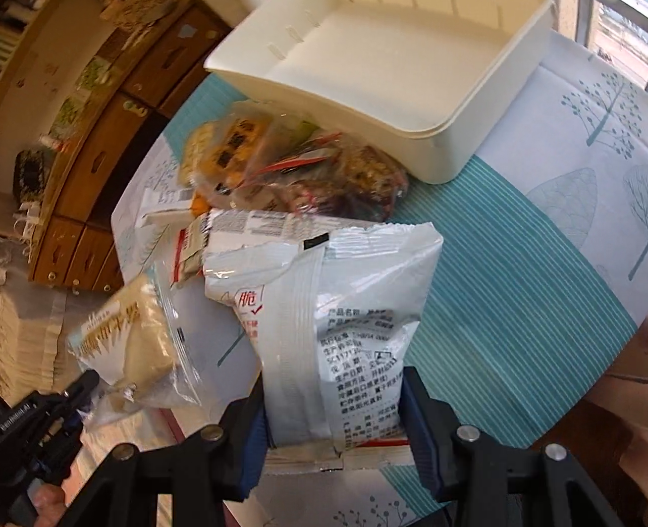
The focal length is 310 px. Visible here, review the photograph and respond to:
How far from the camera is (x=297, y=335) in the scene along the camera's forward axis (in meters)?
0.088

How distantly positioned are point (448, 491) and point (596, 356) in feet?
0.641

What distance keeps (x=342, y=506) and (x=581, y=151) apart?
0.379 meters

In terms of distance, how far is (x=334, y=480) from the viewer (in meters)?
0.221

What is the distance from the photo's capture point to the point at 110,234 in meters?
1.024

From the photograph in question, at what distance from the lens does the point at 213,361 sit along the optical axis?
1.014ft

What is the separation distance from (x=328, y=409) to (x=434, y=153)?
0.540ft

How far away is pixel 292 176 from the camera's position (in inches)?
9.82

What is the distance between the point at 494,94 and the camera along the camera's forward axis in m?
0.173

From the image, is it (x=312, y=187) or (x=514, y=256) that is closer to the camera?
(x=514, y=256)

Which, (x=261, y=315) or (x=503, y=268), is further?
(x=503, y=268)

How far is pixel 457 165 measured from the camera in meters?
0.211

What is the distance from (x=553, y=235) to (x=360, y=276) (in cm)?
18.7

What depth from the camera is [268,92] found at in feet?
0.868

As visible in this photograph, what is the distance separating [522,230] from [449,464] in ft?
0.652

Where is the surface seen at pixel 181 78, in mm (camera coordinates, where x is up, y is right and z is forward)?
(606, -461, 789)

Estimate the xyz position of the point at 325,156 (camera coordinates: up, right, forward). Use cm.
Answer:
(8.5, 0.0, 23.6)

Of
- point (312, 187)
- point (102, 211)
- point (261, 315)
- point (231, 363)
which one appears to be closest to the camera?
point (261, 315)

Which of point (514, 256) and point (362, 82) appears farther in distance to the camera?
point (362, 82)

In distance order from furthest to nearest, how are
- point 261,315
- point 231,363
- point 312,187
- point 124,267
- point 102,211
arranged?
point 102,211, point 124,267, point 231,363, point 312,187, point 261,315

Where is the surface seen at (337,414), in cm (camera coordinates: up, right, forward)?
(-4.8, 0.4, 9.1)

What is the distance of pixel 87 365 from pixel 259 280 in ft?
0.817

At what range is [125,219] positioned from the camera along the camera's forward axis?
484 mm
